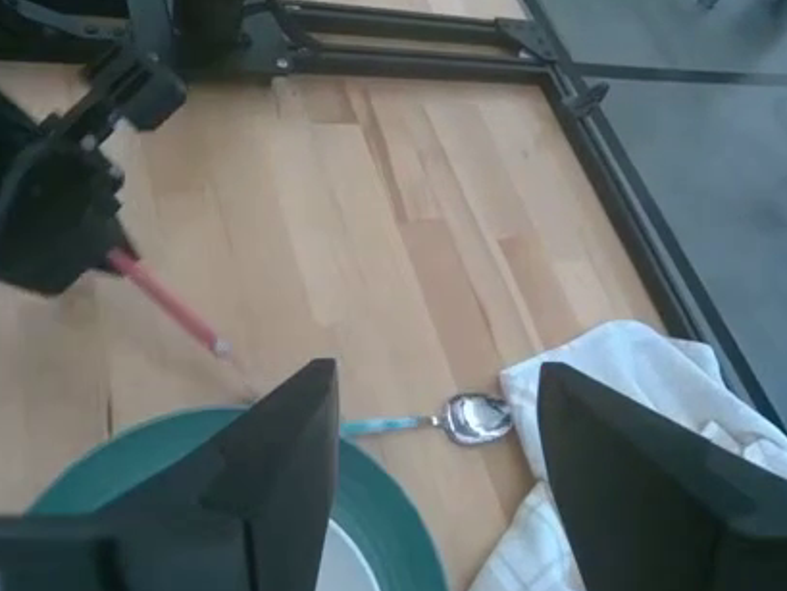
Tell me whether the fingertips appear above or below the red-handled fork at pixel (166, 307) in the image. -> The fingertips appear below the red-handled fork at pixel (166, 307) in the image.
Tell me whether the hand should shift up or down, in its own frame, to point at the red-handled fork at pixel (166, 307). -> You'd move down.
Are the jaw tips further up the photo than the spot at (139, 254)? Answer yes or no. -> No.
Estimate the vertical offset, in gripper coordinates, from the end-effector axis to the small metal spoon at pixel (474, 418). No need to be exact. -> It's 19 centimetres down in the gripper's frame.
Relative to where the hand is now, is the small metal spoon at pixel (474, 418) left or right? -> I'd say right.
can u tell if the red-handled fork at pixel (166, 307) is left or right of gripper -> Left for the red-handled fork at pixel (166, 307).
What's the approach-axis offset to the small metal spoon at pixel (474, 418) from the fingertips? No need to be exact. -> 29 centimetres forward.
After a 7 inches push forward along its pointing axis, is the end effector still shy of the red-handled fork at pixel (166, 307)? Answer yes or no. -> yes
